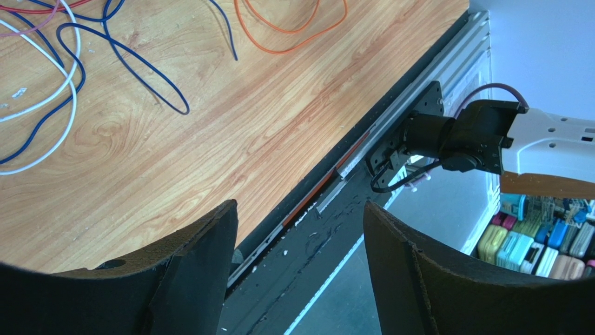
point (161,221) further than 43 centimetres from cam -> Nope.
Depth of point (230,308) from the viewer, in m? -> Roughly 0.331 metres.
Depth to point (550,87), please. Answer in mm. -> That's 583 millimetres.
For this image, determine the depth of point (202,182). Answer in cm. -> I'd say 27.6 centimetres.
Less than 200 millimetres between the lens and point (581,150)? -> Nope.
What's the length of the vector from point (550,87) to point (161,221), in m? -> About 0.717 metres, straight-line.
